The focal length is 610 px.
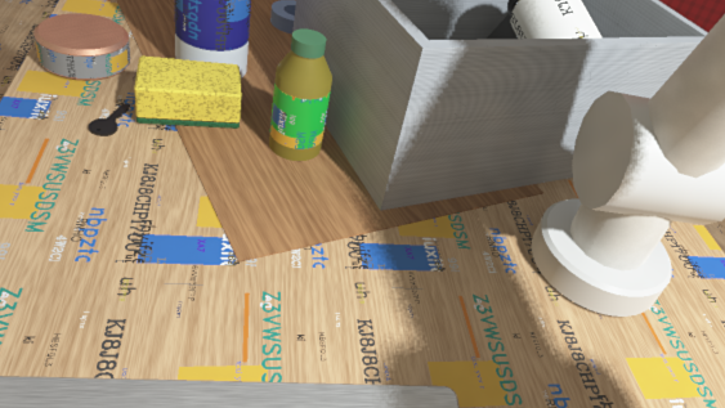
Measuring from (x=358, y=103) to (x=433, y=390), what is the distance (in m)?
0.283

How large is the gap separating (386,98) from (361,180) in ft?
0.339

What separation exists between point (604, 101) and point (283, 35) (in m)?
0.458

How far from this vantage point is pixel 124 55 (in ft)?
2.188

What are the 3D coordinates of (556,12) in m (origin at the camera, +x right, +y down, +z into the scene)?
(0.207, -0.205, 0.636)

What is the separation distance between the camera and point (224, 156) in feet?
1.974

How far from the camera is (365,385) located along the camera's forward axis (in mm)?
424

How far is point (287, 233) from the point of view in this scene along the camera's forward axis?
53.8cm

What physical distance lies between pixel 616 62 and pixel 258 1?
50.6 centimetres

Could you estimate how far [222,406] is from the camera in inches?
15.66

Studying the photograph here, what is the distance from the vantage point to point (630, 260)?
0.518 m

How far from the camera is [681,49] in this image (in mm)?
608

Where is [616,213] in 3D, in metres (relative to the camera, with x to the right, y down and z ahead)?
(0.210, 0.007, 0.489)

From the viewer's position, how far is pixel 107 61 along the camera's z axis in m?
0.650
